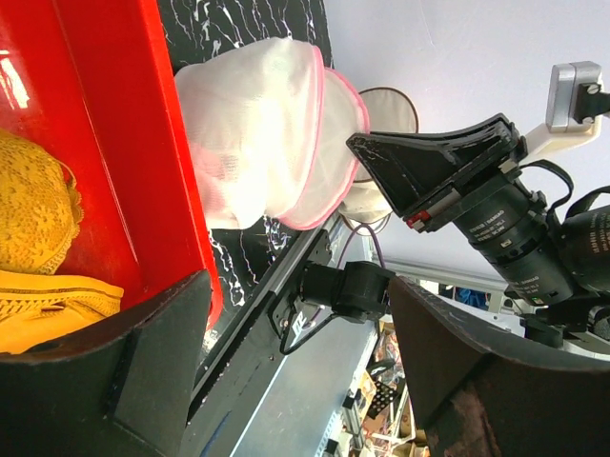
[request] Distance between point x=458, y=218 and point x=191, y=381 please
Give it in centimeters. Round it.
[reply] Around 24 centimeters.
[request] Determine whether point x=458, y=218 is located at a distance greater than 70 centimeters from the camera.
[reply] No
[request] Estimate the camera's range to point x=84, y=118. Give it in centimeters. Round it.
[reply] Approximately 27 centimeters.
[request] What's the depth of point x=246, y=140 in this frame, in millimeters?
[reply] 281 millimeters, roughly.
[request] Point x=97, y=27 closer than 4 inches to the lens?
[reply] No
